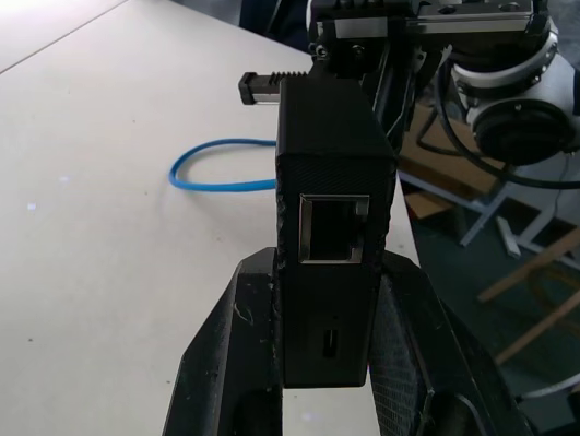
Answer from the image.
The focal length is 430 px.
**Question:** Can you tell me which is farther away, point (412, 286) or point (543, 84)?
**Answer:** point (543, 84)

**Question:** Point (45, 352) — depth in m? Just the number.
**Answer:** 0.205

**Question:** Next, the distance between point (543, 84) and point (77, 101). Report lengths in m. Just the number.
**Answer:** 0.364

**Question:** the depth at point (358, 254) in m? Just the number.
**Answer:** 0.081

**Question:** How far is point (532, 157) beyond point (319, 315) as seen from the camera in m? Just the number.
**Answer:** 0.222

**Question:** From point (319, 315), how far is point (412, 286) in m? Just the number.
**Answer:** 0.019

